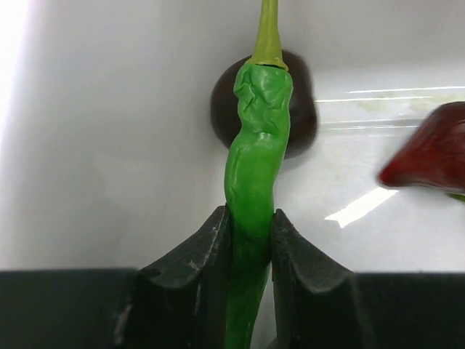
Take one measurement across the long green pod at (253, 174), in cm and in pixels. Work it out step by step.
True size: about 2.0 cm
Endpoints: (225, 171), (276, 177)
Size in pixels = sqrt((276 - 225)^2 + (177 - 171)^2) = 51 px
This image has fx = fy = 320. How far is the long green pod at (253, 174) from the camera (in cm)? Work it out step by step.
Depth = focal length * true size / size in pixels = 320 * 2.0 / 51 = 12.5 cm
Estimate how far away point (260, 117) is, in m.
0.119
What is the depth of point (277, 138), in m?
0.122
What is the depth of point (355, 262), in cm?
18.3
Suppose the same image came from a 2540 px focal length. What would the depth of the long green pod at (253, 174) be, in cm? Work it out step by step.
Depth = focal length * true size / size in pixels = 2540 * 2.0 / 51 = 99.6 cm
